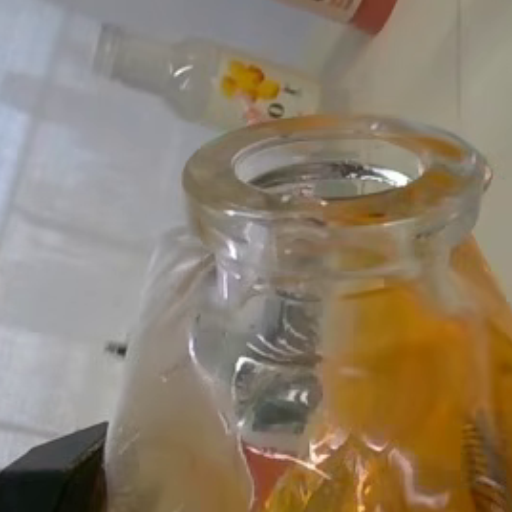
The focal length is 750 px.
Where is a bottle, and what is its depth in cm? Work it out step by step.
Position in the image: (220, 86)
Edge pixels: (204, 123), (228, 48)
Size in pixels = sqrt((228 - 204)^2 + (123 - 48)^2) = 79 px
Physical size: about 5.8 cm
Distance from the camera = focal length * physical size / size in pixels = 750 * 5.8 / 79 = 55.1 cm
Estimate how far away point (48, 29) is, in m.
0.925
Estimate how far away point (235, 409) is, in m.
0.076
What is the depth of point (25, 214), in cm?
83.7
